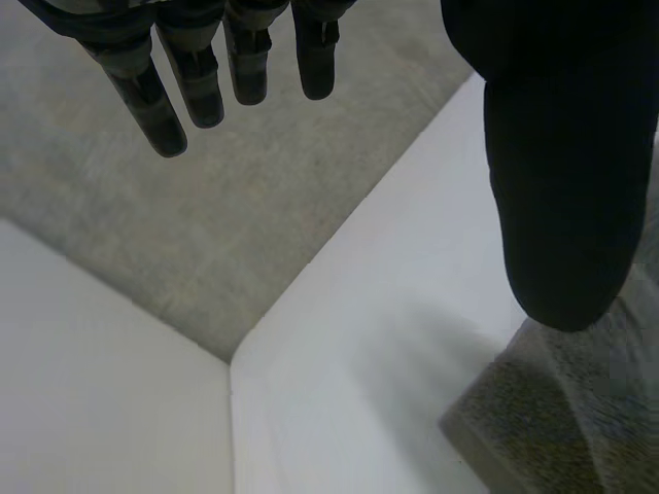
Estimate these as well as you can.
pixel (440, 87) or pixel (119, 349) farther away: pixel (440, 87)
nearer of pixel (282, 311) and pixel (269, 466): pixel (269, 466)
pixel (569, 432) observed depth: 21 centimeters
range pixel (440, 87) to pixel (83, 388): 66 centimeters
distance pixel (569, 432) to pixel (269, 466): 29 centimeters
spatial distance pixel (486, 254) to pixel (119, 349): 44 centimeters
distance from camera to pixel (486, 254): 36 centimeters
